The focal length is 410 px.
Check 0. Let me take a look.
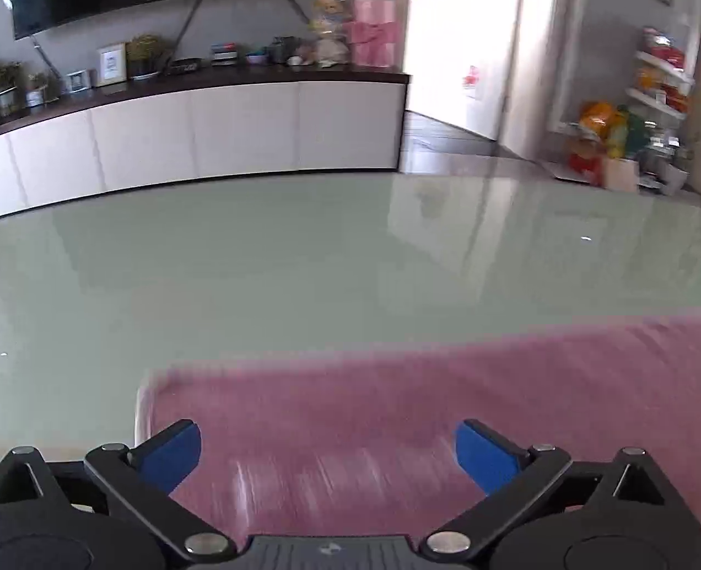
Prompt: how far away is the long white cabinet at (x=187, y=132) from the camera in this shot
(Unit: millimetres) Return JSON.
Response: {"result_mm": 1315}

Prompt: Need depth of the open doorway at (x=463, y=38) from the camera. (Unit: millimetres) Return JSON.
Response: {"result_mm": 2005}

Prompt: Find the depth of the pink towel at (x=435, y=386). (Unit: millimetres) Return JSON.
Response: {"result_mm": 220}

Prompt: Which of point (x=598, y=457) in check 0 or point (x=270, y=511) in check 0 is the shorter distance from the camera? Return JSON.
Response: {"result": "point (x=270, y=511) in check 0"}

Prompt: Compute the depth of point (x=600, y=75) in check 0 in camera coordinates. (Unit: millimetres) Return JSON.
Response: {"result_mm": 1697}

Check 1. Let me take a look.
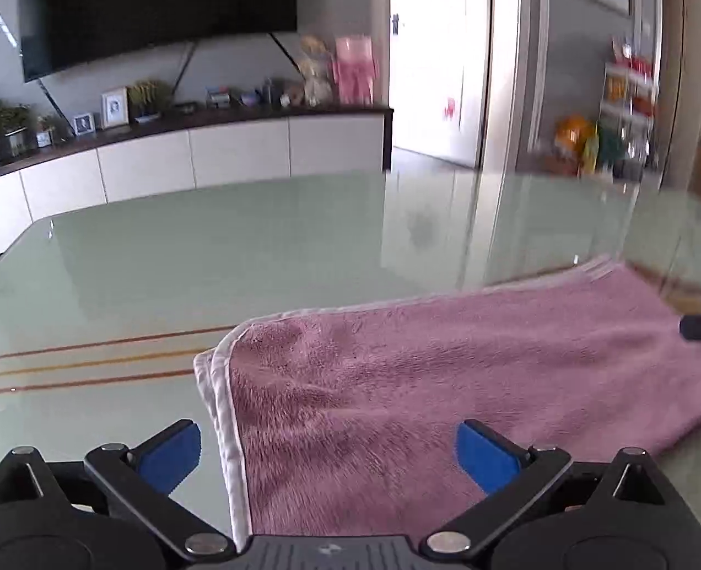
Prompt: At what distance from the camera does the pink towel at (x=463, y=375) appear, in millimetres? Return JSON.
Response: {"result_mm": 204}

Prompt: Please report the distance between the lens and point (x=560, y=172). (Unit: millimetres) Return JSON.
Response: {"result_mm": 2039}

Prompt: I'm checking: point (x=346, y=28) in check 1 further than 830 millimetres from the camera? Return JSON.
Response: {"result": true}

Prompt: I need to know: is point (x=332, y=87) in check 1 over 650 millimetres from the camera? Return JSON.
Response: {"result": true}

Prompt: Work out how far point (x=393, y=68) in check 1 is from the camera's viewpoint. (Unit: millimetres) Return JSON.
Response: {"result_mm": 2474}

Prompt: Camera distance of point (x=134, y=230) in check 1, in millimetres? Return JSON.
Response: {"result_mm": 378}

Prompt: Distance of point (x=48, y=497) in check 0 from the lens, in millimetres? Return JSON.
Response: {"result_mm": 56}

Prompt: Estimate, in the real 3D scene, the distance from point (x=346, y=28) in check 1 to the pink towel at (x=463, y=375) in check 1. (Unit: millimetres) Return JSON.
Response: {"result_mm": 1811}

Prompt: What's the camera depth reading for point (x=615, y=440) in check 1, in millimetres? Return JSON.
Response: {"result_mm": 167}

